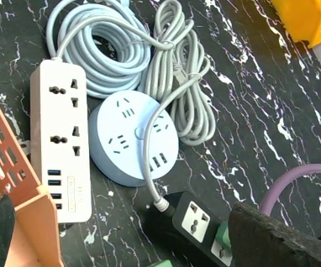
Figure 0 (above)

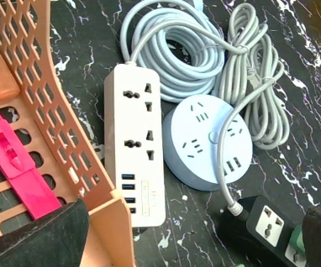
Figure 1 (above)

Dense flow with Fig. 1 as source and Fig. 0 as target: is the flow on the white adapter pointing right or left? Left.
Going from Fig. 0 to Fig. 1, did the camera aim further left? Yes.
